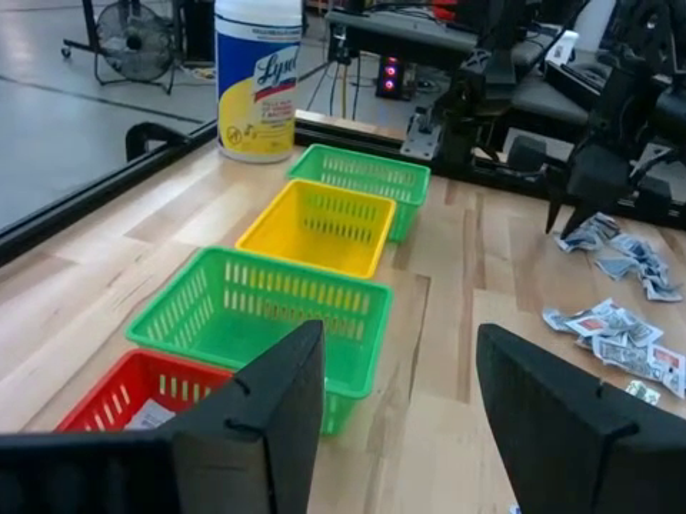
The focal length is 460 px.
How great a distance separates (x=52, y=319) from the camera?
14.24 inches

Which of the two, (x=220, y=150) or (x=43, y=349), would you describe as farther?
(x=220, y=150)

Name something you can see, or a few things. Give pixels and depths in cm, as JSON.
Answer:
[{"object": "red bin", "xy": [133, 400], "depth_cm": 27.0}]

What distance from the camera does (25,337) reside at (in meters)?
0.344

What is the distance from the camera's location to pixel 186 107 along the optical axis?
3.500 m

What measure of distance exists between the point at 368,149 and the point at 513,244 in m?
0.286

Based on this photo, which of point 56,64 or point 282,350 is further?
point 56,64

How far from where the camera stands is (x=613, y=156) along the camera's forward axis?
1.560 feet

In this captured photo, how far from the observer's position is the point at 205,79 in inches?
162.82

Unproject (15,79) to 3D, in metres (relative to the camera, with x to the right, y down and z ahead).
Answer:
(-2.420, -1.314, 3.512)

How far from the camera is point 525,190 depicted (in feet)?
2.242

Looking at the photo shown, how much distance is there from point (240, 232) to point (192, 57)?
159.67 inches

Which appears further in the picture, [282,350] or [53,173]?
[53,173]

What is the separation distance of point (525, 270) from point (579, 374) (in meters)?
0.460

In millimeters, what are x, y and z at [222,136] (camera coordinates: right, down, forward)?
(-167, -167, 651)

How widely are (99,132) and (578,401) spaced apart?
11.014 ft

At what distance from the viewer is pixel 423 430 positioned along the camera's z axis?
0.314 meters

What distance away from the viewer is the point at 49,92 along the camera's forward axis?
11.103ft
